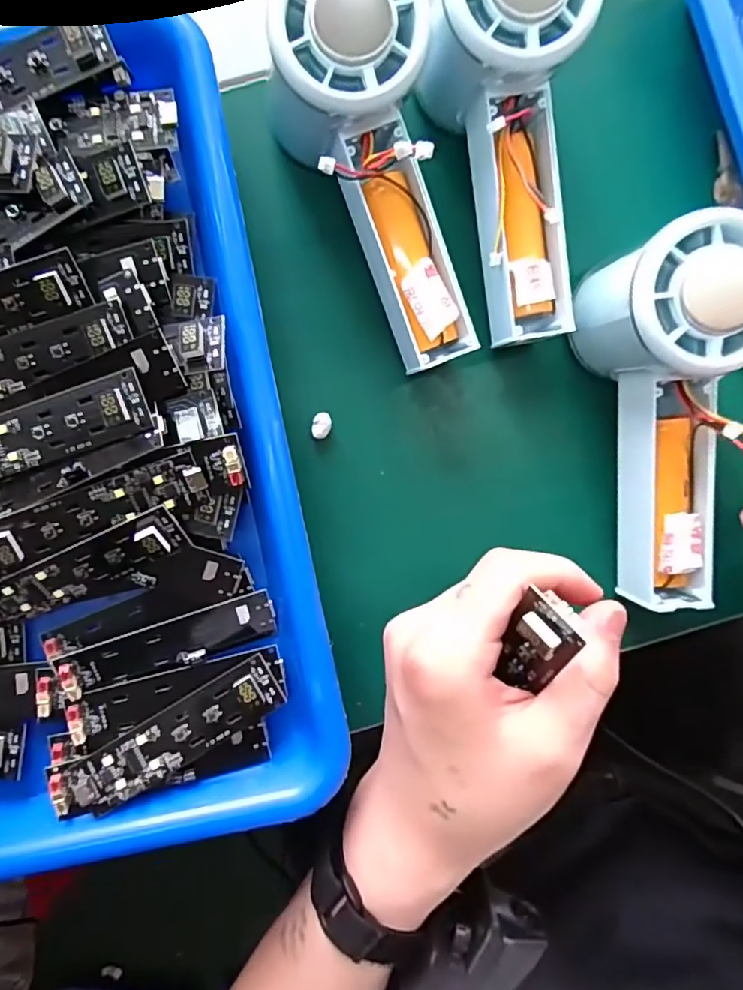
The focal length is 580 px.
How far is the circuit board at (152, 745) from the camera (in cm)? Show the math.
Edges: (49, 797), (285, 682)
Physical size ≈ 11.0 cm
Apparent size = √((285 − 49)² + (797 − 682)²) = 263 px
Distance from the camera = focal length × physical size / apparent size = 580 × 11.0 / 263 = 24.3 cm
